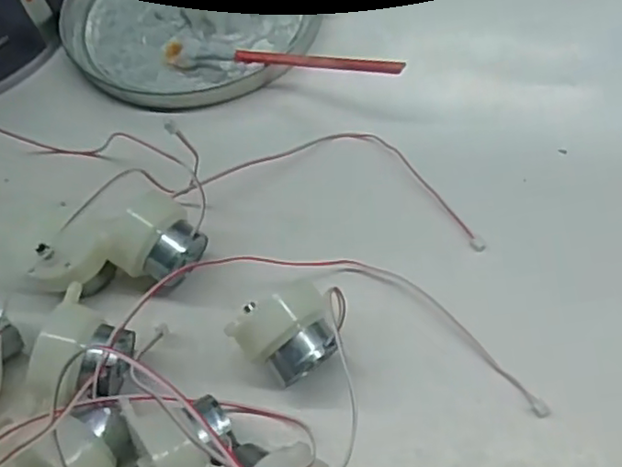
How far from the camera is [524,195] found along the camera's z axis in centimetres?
25.3

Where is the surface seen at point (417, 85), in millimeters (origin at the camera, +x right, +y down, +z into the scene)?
(49, -68, 290)

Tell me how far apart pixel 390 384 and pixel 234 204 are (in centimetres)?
10.0

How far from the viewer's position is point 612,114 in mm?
272

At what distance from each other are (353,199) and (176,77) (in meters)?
0.117

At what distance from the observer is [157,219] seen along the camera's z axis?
23.5 cm

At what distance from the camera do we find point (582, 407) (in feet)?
0.677

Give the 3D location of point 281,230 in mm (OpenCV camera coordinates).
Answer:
(-12, -1, 257)

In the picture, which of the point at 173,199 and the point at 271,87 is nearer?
the point at 173,199

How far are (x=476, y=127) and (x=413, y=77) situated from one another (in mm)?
40

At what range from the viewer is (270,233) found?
0.841 feet

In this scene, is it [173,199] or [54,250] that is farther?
[173,199]

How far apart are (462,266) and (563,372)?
5.2 cm

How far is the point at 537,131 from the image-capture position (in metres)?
0.269

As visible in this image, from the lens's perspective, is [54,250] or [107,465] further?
[54,250]

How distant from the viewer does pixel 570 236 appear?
0.788 ft

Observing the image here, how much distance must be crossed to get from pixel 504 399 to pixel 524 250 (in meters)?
0.060

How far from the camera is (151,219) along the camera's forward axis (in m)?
0.234

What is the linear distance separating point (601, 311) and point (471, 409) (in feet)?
0.198

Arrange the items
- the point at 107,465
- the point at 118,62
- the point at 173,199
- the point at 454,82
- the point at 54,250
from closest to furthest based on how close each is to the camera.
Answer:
1. the point at 107,465
2. the point at 54,250
3. the point at 173,199
4. the point at 454,82
5. the point at 118,62

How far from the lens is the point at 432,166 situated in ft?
0.864

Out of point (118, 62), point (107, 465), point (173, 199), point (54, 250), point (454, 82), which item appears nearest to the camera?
point (107, 465)

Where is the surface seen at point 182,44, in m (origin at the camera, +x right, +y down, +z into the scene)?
(-0.062, -0.091, 0.312)
